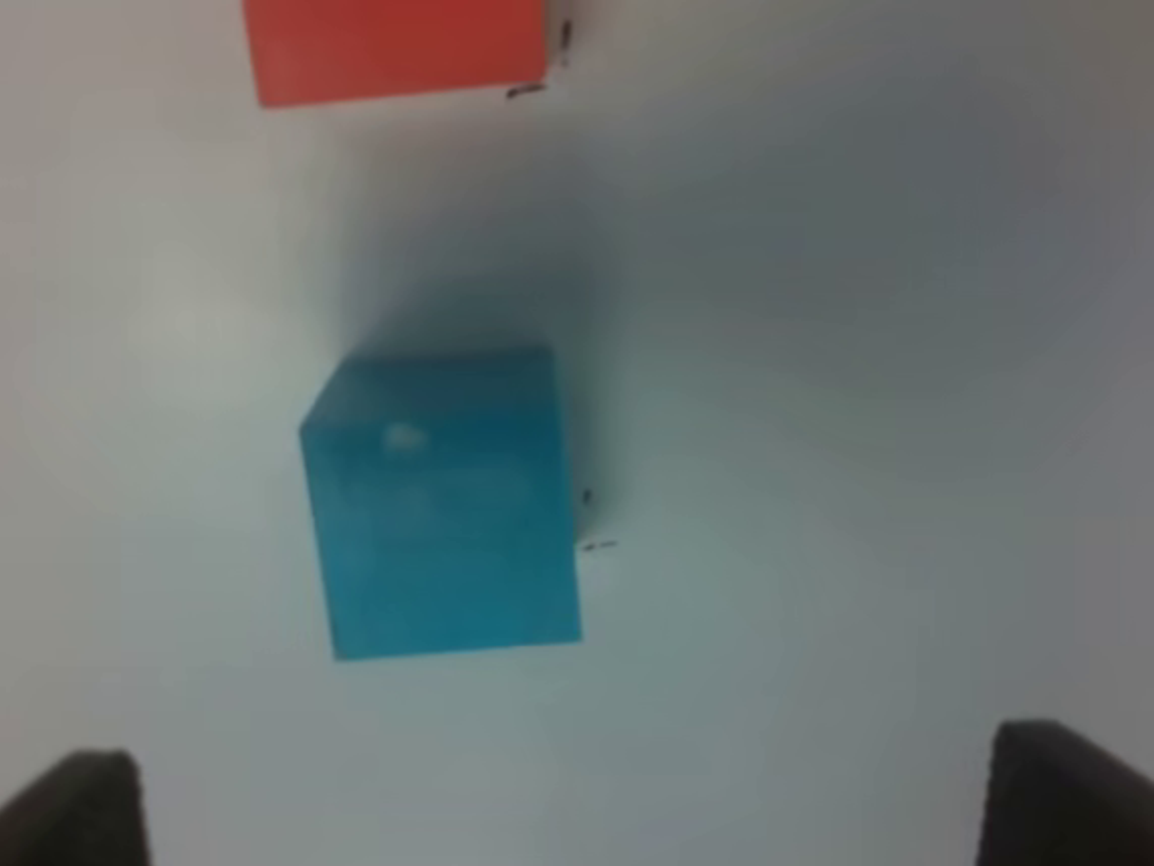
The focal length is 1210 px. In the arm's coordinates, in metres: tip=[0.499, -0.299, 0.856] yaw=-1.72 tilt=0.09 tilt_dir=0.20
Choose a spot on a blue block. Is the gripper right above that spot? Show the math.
Blue block: at (438, 483)
Going straight down, the gripper lands at: (547, 546)
Offset right in the picture ≈ -0.017 m
Offset up in the picture ≈ 0.011 m
Picture right, in the arm's axes = (cos(yaw), sin(yaw)) = (cos(-1.72), sin(-1.72)) = (-0.149, -0.989)
Picture up, in the arm's axes = (-sin(yaw), cos(yaw)) = (0.989, -0.149)
Move = offset right × picture right + offset up × picture up = -0.017 × (-0.149, -0.989) + 0.011 × (0.989, -0.149) = (0.013, 0.015) m
New position = tip + move = (0.499, -0.299) + (0.013, 0.015) = (0.512, -0.284) m
Distance to move = √(0.013² + 0.015²) = 0.01985 m
Lined up (within 0.02 m)? 0.01985 < 0.02, so yes
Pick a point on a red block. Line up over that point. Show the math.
Red block: at (317, 49)
Going straight down, the gripper lands at: (547, 546)
Offset right in the picture ≈ -0.031 m
Offset up in the picture ≈ 0.072 m
Picture right, in the arm's axes = (cos(yaw), sin(yaw)) = (cos(-1.72), sin(-1.72)) = (-0.149, -0.989)
Picture up, in the arm's axes = (-sin(yaw), cos(yaw)) = (0.989, -0.149)
Move = offset right × picture right + offset up × picture up = -0.031 × (-0.149, -0.989) + 0.072 × (0.989, -0.149) = (0.076, 0.020) m
New position = tip + move = (0.499, -0.299) + (0.076, 0.020) = (0.575, -0.279) m
Distance to move = √(0.076² + 0.020²) = 0.079 m
Already lined up (within 0.02 m)? 0.079 ≥ 0.02, so no
